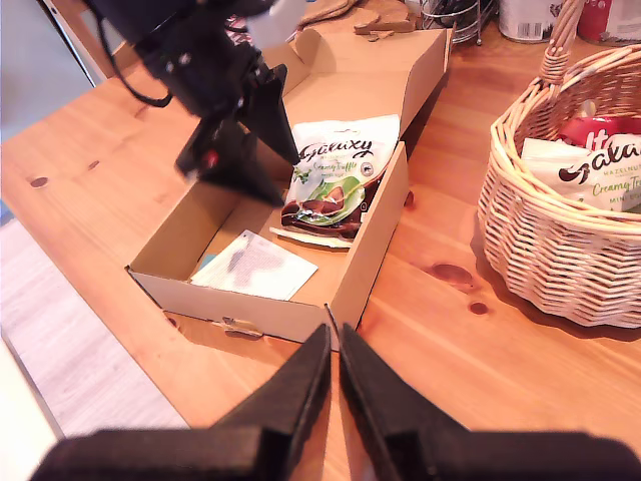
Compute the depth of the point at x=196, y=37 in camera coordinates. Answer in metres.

0.307

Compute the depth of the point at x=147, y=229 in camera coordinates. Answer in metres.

0.541

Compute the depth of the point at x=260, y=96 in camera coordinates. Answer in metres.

0.389

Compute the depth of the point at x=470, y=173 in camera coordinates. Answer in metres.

0.487

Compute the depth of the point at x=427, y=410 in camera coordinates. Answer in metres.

0.084

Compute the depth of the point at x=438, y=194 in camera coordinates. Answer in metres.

0.475

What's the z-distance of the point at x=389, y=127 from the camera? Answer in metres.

0.441

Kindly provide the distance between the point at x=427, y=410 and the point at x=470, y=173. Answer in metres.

0.437

